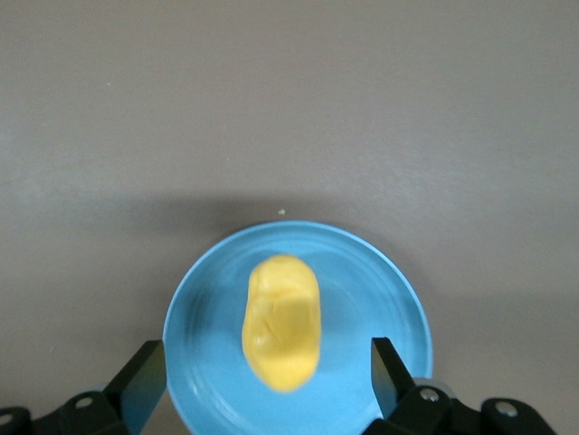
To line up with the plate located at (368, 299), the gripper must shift right.
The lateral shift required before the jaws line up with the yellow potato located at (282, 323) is 0.6 centimetres right.
